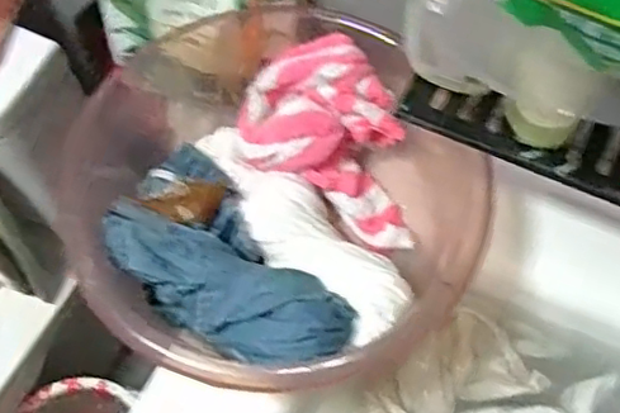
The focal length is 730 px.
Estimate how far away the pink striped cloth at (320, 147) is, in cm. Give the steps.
Edges: (351, 38), (352, 238)
True size ~ 18.2 cm
Apparent size = sqrt((352 - 351)**2 + (238 - 38)**2) = 200 px
Depth = focal length * true size / apparent size = 730 * 18.2 / 200 = 66.4 cm
